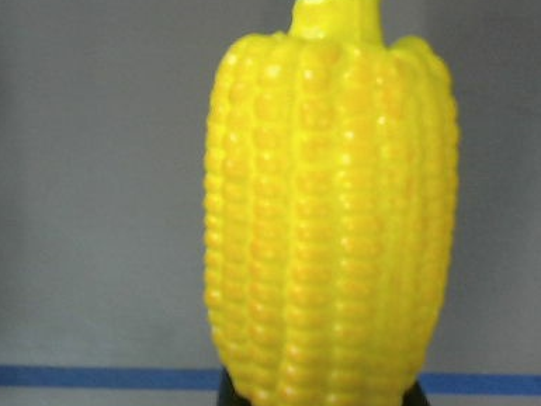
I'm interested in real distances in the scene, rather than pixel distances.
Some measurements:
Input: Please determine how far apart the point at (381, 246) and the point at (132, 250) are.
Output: 7.9 inches
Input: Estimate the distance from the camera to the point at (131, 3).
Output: 11.3 inches
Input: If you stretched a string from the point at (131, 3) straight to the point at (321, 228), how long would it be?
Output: 8.2 inches
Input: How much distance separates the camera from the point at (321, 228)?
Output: 4.5 inches
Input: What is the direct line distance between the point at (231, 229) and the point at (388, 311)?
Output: 1.3 inches
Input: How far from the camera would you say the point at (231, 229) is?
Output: 4.8 inches
